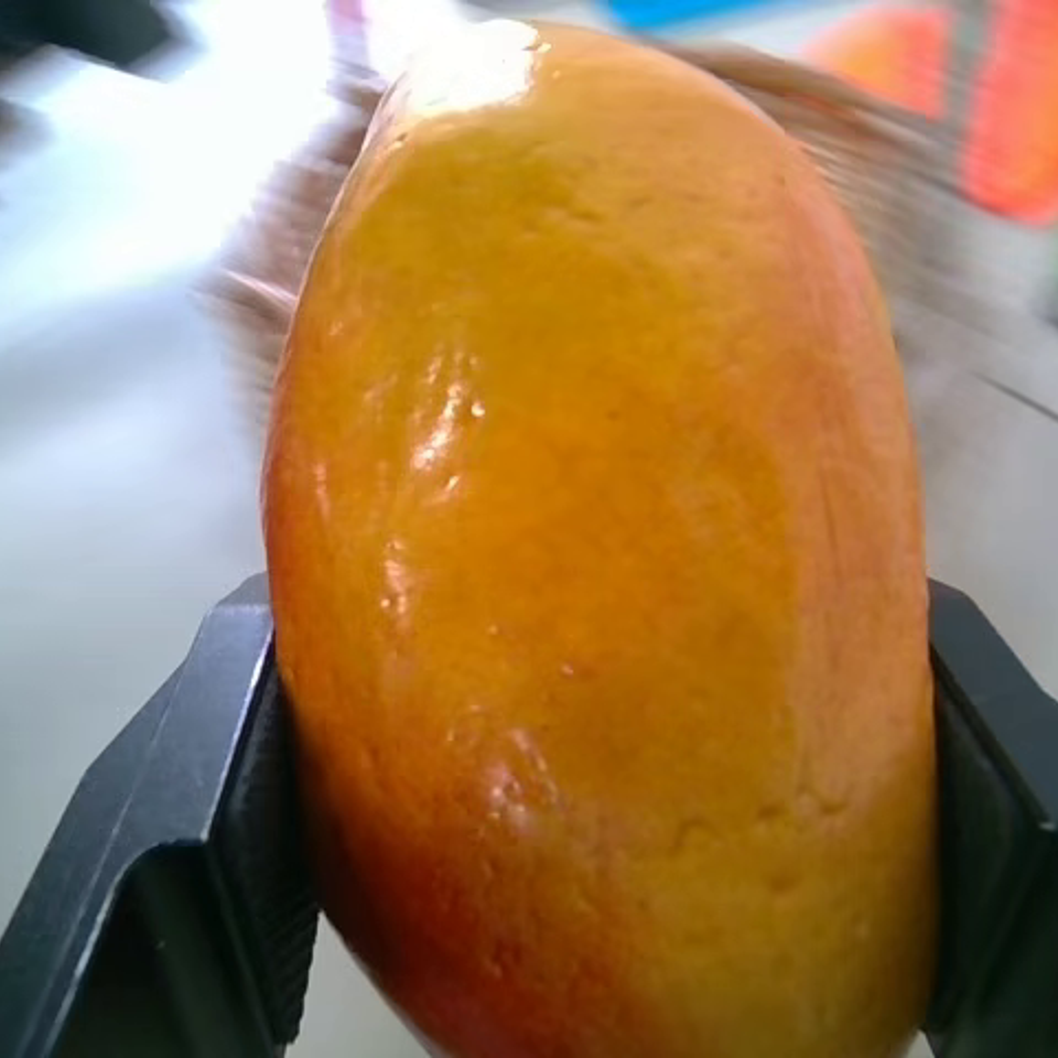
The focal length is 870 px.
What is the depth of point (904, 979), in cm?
6.1
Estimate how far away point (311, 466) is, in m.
0.063
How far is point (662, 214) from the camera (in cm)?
6.2
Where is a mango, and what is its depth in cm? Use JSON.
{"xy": [602, 552], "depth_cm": 5.6}
